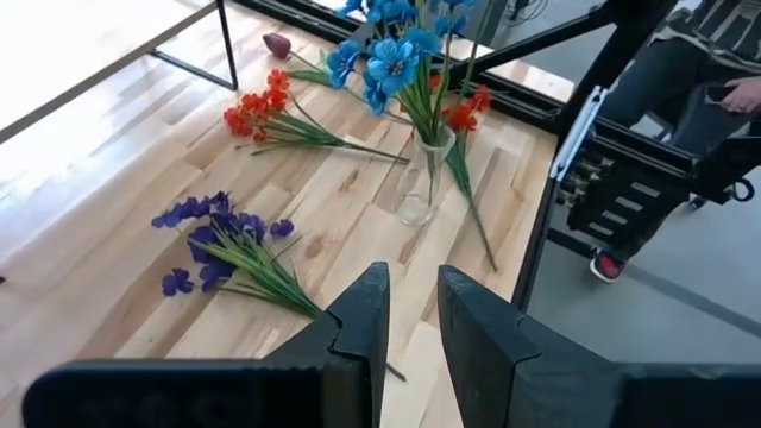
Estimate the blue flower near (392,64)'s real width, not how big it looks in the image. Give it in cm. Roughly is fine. 4 cm
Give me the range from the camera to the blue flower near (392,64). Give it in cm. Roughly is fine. 32 cm
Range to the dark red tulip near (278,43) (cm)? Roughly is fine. 68 cm
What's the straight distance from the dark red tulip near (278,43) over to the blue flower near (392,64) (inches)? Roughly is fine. 17 in
